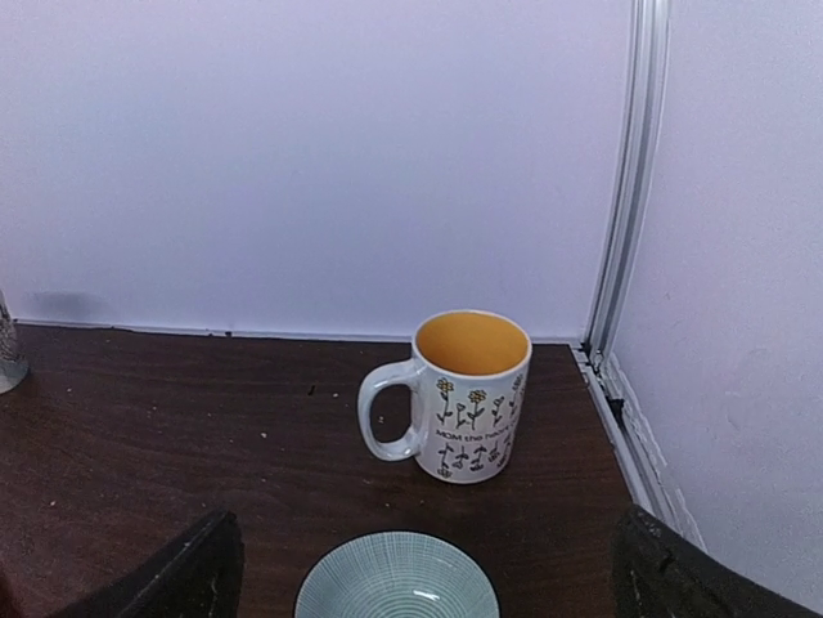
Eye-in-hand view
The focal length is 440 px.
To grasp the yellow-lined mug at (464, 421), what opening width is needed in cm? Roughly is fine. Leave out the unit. 11
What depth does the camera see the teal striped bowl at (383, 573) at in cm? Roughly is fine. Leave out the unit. 23
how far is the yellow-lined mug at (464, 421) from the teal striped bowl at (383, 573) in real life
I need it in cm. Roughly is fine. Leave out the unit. 12
